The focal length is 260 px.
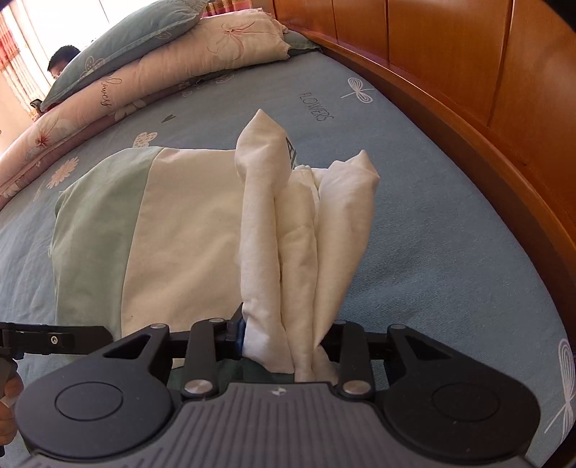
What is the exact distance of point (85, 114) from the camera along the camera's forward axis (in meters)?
0.63

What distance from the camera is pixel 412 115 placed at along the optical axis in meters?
0.36

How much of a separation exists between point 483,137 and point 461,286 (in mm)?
170

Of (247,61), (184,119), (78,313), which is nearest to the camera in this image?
(78,313)

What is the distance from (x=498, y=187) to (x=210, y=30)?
2.779ft

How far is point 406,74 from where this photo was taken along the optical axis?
13.01 inches

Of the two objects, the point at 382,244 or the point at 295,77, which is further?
the point at 295,77

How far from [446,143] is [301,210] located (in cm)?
32.3

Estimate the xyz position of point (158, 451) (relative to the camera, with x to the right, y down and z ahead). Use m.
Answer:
(-0.022, 0.037, 0.035)

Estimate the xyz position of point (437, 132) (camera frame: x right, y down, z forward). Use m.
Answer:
(0.230, -0.167, 0.313)

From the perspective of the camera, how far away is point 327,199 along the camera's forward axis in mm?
110

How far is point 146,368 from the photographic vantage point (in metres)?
0.06

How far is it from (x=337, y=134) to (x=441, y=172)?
16.6 centimetres

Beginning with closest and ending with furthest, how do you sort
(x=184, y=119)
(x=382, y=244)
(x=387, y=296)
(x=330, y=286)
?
(x=330, y=286) < (x=387, y=296) < (x=382, y=244) < (x=184, y=119)

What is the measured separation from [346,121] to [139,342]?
0.42 m

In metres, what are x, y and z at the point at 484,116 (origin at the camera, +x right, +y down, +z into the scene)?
(0.244, -0.156, 0.219)

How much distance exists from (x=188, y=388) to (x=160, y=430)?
0.049 feet

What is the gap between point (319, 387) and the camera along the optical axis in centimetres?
5.7

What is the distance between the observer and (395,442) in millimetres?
38

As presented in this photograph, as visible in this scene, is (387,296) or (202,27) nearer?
(387,296)

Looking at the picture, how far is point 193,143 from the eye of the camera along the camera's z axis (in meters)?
0.46

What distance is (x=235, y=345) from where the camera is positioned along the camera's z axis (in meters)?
0.09
